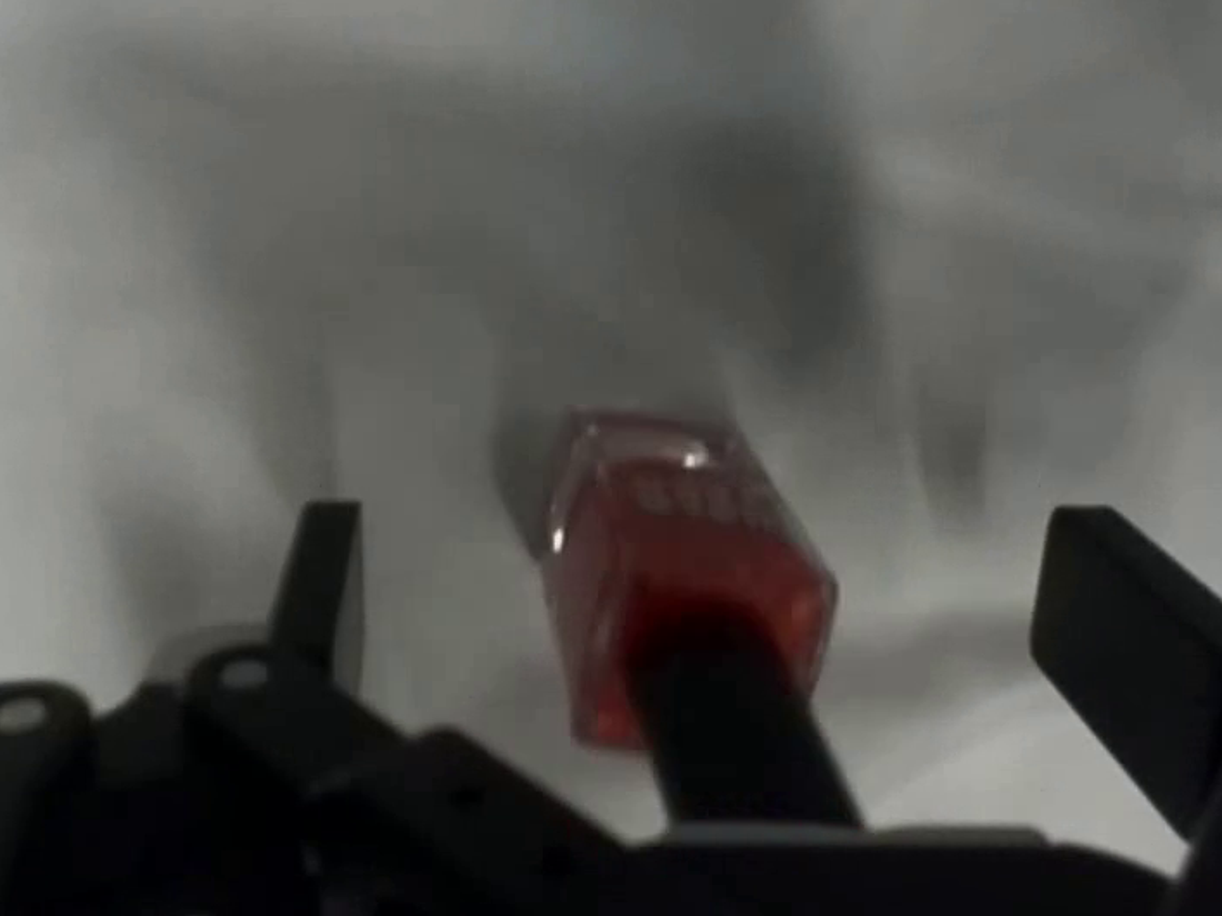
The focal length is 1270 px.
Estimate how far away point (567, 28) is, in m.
0.16
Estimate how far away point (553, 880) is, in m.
0.08
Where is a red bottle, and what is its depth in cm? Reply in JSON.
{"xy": [678, 541], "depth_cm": 14.4}
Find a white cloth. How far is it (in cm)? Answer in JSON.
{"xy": [56, 135], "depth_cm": 16.0}
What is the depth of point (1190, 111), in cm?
16.4
